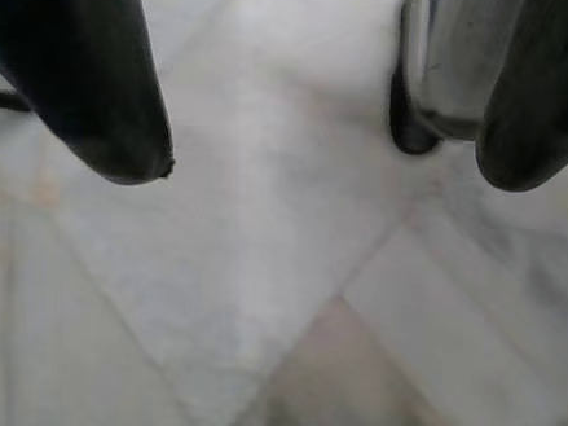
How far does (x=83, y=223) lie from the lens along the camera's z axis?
59.6 centimetres

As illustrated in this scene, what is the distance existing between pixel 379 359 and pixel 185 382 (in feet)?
0.724

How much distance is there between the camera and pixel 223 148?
23.26 inches

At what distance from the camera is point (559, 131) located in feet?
0.252

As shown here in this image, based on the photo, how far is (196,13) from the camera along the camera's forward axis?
23.31 inches

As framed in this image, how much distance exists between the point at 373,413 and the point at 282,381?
110 mm

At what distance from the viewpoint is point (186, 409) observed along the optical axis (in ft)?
1.930

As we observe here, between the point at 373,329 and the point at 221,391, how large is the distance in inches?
7.28

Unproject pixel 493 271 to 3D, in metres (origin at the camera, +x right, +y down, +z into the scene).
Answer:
(0.241, 0.067, 0.579)

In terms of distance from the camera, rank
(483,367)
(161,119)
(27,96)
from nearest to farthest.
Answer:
1. (27,96)
2. (161,119)
3. (483,367)

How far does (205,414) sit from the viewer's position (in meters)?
0.587

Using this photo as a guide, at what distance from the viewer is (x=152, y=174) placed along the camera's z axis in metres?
0.102

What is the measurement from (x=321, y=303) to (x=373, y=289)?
61 millimetres

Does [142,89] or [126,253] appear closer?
[142,89]

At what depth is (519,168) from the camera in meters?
0.092

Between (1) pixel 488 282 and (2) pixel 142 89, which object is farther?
(1) pixel 488 282

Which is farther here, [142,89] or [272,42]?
[272,42]

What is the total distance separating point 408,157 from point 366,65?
11.5 cm

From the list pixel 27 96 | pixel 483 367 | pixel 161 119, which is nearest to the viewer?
pixel 27 96

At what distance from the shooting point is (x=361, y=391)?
580 mm

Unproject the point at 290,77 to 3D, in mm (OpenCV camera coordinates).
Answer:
(8, -154, 589)

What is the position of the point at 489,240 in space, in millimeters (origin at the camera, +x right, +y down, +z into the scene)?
(237, 31, 580)

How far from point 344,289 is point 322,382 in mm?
108
